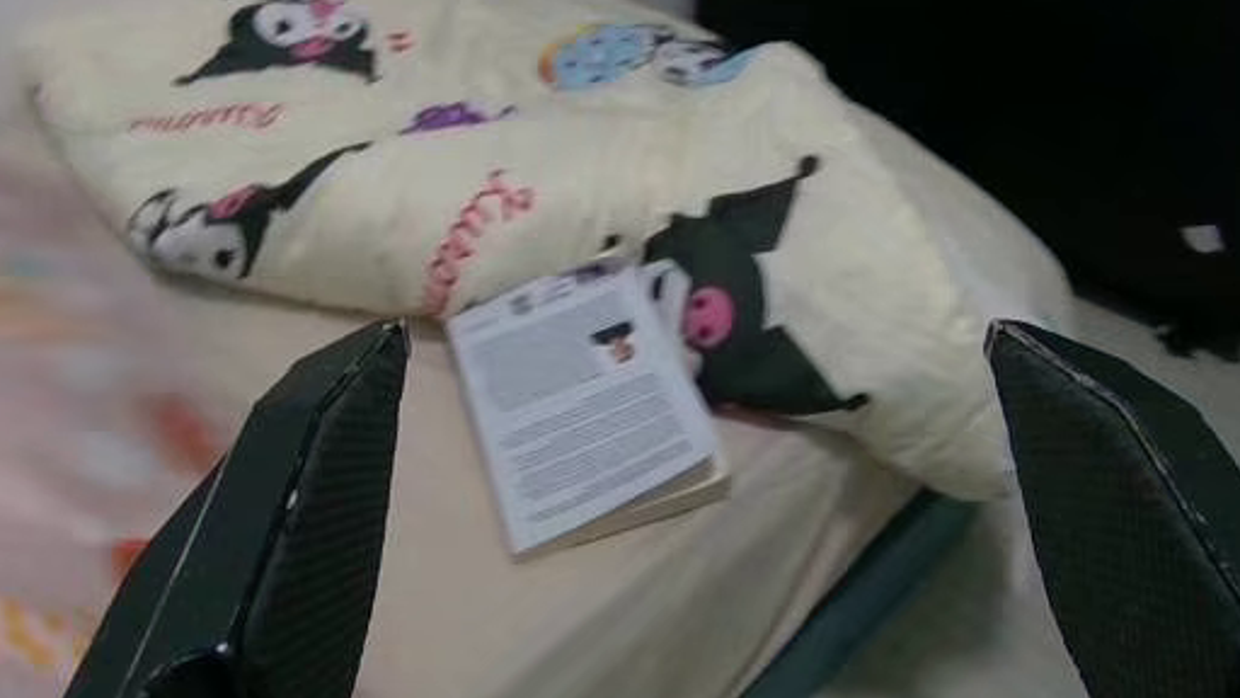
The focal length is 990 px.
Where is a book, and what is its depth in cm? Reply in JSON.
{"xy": [592, 418], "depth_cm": 68.8}
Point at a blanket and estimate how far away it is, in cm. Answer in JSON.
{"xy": [369, 78], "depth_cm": 105.8}
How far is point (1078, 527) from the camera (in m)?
0.092
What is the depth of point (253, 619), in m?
0.070
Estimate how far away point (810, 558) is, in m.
0.755
